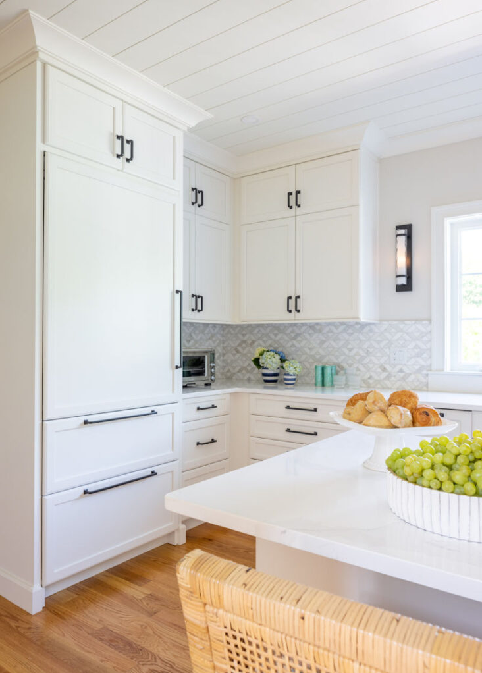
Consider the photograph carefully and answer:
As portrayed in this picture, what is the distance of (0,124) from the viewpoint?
2.38 m

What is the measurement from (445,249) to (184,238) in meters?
1.76

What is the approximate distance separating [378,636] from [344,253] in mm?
3020

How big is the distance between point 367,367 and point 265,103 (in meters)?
1.89

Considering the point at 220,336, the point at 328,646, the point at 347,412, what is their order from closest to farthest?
the point at 328,646
the point at 347,412
the point at 220,336

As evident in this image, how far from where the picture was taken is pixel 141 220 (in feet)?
8.83

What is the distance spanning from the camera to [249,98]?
283 cm

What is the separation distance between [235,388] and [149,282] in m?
1.11

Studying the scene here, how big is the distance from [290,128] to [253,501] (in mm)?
2816

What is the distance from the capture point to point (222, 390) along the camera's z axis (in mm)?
3377

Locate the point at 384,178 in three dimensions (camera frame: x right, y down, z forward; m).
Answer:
(1.02, -1.13, 3.51)

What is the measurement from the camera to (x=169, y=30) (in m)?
2.18

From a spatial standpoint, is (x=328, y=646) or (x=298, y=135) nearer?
(x=328, y=646)

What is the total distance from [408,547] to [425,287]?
2.80m

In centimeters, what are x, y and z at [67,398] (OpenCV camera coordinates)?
(-81, 29, 229)

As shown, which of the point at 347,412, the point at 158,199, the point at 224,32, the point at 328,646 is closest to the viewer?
the point at 328,646

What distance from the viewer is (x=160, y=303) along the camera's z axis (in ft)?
9.22

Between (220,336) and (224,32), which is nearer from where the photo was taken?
(224,32)

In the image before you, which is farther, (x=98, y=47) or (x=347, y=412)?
(x=98, y=47)

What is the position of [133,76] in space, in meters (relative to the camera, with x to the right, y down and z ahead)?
(-0.55, -1.33, 2.52)

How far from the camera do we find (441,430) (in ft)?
3.91

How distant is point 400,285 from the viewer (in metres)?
3.41

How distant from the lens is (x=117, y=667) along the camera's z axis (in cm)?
183
